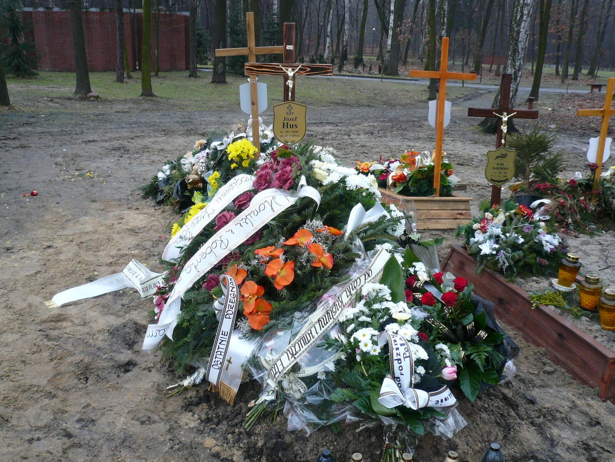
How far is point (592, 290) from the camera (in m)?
2.801
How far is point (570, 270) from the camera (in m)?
3.087
